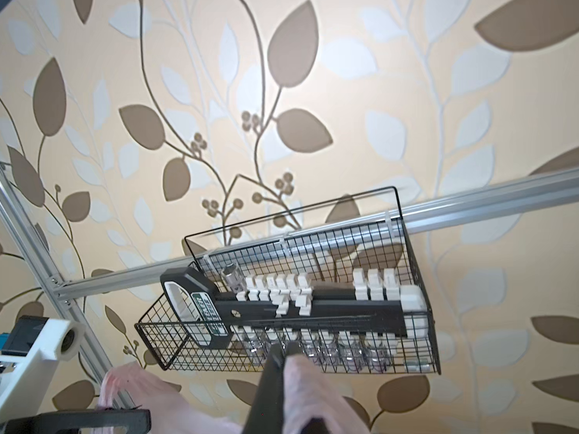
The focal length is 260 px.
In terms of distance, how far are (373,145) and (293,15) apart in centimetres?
19.5

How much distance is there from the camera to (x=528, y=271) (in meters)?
0.37

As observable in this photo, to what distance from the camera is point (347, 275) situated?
17.50 inches

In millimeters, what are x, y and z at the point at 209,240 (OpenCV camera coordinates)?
(-152, 41, 500)

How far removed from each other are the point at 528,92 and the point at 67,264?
36.66 inches

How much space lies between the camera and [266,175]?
424 millimetres

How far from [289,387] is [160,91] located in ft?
1.57

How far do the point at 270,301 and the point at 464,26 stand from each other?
1.219 ft

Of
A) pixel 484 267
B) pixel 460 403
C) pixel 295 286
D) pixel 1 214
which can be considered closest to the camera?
pixel 295 286

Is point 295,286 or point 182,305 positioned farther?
point 182,305

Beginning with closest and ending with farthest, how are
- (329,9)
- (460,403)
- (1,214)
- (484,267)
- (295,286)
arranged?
1. (295,286)
2. (329,9)
3. (484,267)
4. (460,403)
5. (1,214)

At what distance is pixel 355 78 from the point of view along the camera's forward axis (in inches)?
13.60

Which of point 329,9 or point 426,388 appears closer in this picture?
point 329,9

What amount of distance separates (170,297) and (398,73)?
0.41 meters

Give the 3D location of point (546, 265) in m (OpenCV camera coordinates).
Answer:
(0.347, 0.061, 0.363)

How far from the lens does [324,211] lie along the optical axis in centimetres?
41.9

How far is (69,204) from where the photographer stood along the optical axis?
575 millimetres

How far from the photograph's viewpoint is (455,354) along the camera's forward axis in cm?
44.5

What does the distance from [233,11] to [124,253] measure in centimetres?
50.1

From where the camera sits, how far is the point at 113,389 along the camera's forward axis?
23.6cm

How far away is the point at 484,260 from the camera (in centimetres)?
38.1

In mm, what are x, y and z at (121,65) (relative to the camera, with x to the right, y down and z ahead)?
(-284, -240, 430)

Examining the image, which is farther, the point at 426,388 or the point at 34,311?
the point at 34,311
